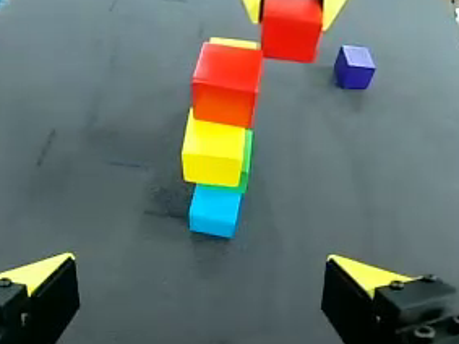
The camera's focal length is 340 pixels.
A crop window is centered on the yellow cube at x=213, y=145. To re-center it on the purple cube at x=354, y=64, which way should it slide, left or right?
Answer:
Right.
To slide the purple cube at x=354, y=64 horizontally in the image until it touches the yellow cube at x=213, y=145, which way does the purple cube at x=354, y=64 move, right or left?
Answer:
Left.
Which is safer from a crop that removes the top part of the photo, the purple cube at x=354, y=64 or the yellow cube at x=213, y=145?
Answer:
The yellow cube.
